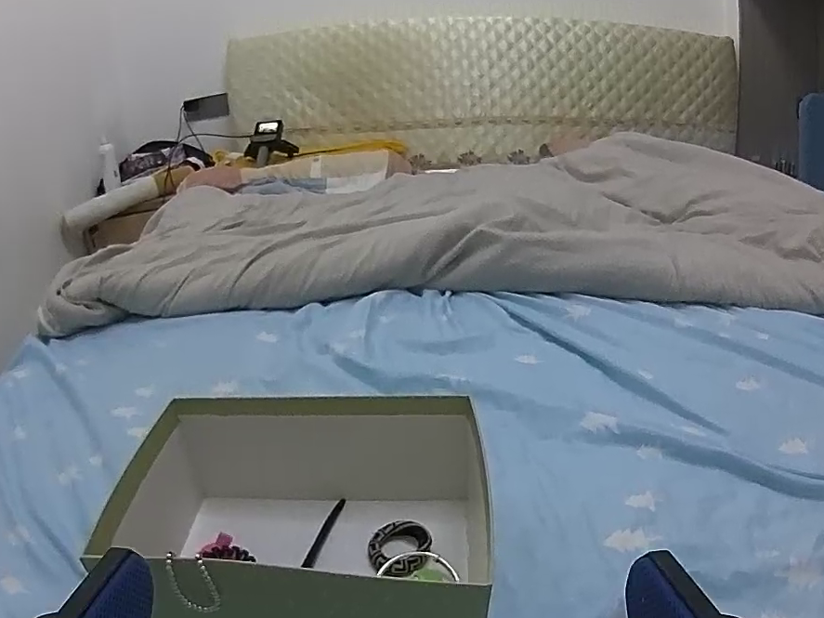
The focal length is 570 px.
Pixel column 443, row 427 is 72 millimeters above the bed.
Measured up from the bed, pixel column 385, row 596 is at 87 millimeters.
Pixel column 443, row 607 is 79 millimeters above the bed.
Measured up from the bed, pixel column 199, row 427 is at 77 millimeters.
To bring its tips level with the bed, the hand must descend 228 millimeters.
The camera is 328 millimeters above the bed.
